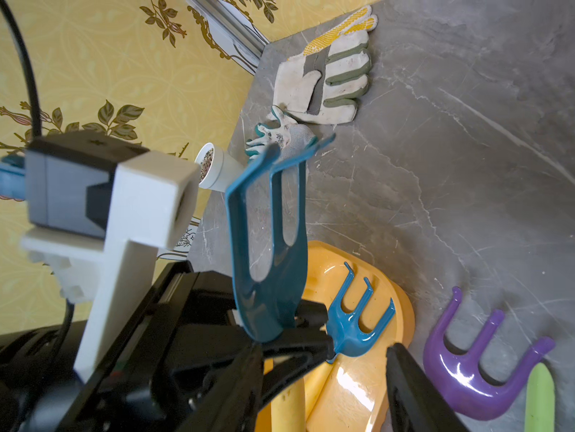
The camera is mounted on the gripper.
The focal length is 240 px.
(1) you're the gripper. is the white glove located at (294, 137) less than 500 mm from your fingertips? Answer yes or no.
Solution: Yes
